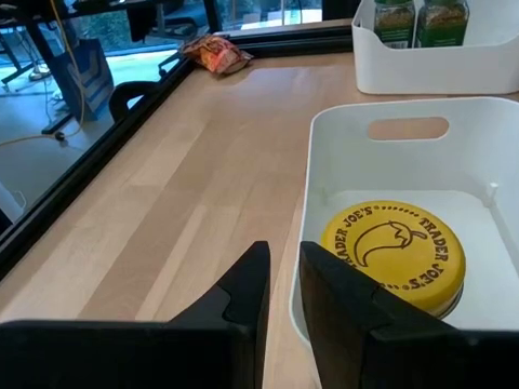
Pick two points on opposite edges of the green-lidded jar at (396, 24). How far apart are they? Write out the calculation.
Real span ≈ 4.3 cm
Opposite edges: (374, 24), (414, 24)
Span in the image = 414 - 374 = 40 px
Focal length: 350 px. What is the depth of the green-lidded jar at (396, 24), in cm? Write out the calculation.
Distance = focal length · real span / span in the image = 350 · 4.3 / 40 = 37.6 cm
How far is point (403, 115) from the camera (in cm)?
25.7
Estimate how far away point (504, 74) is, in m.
0.37
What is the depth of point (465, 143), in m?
0.26
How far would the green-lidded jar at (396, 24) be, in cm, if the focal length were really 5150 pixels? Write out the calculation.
Distance = focal length · real span / span in the image = 5150 · 4.3 / 40 = 553.6 cm
